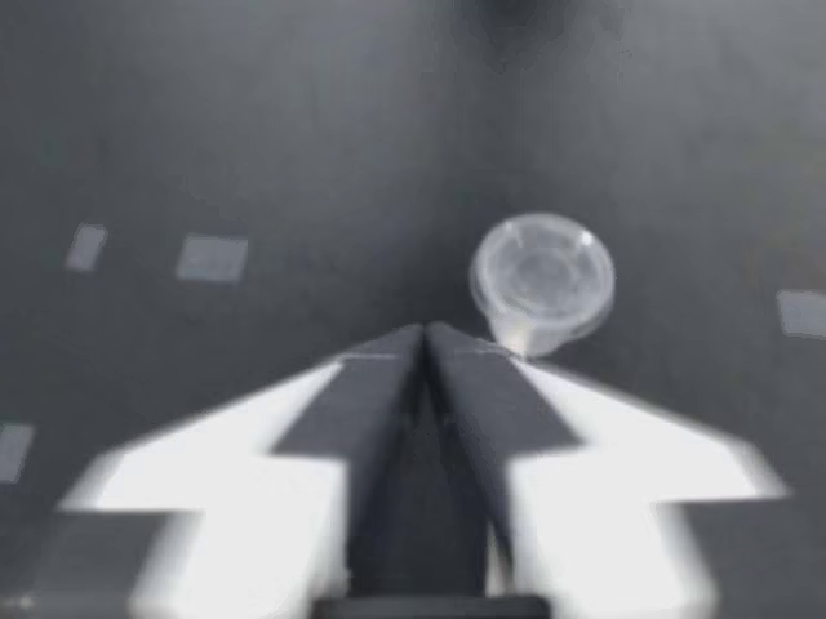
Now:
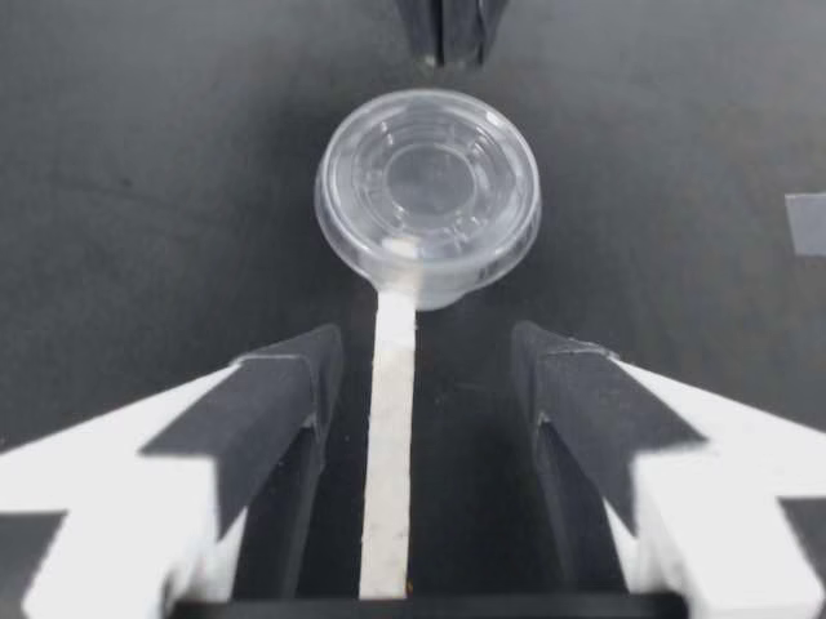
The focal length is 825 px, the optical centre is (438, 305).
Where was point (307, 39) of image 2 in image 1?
[448, 170]
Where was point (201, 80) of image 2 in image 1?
[380, 194]
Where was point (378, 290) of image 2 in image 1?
[497, 334]
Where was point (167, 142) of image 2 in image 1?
[358, 234]
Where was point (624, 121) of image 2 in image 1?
[659, 233]
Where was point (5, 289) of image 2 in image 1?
[260, 322]
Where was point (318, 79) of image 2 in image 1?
[456, 196]
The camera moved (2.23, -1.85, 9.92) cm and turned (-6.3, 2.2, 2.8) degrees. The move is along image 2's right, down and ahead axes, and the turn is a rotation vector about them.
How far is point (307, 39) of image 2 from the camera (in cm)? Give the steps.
Match in image 1: (448, 170)
Lens distortion: small
With the camera's turn undone = (448, 170) rotated by (6.3, -2.2, -2.8) degrees = (407, 75)
Parallax in x = 407 - 307 = 100 px
Pixels from centre = 407 - 438 = -31 px
Depth = (focal length × move right - pixels from centre × move ahead) / parallax = (825 × 2.23 - (-31) × 9.92) / 100 = (1839.75 - (-307.52)) / 100 = 2147.27 / 100 = 21.5 cm
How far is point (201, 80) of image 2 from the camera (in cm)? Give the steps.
Match in image 1: (380, 194)
Lens distortion: small
With the camera's turn undone = (380, 194) rotated by (6.3, -2.2, -2.8) degrees = (339, 103)
Parallax in x = 339 - 201 = 138 px
Pixels from centre = 339 - 438 = -99 px
Depth = (focal length × move right - pixels from centre × move ahead) / parallax = (825 × 2.23 - (-99) × 9.92) / 138 = (1839.75 - (-982.08)) / 138 = 2821.83 / 138 = 20.4 cm
